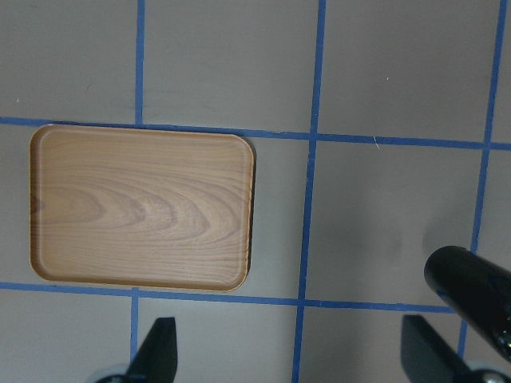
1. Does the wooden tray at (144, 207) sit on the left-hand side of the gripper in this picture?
yes
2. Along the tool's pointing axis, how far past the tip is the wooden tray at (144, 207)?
Around 36.8 centimetres to go.
